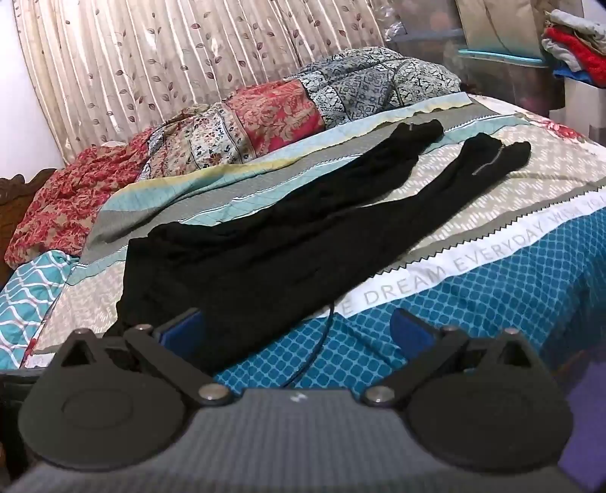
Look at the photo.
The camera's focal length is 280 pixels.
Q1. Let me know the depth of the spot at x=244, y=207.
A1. 0.599 m or so.

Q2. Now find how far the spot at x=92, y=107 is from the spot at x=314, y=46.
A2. 1.256 m or so.

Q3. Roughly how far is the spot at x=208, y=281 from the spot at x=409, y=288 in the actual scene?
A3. About 0.280 m, straight-line.

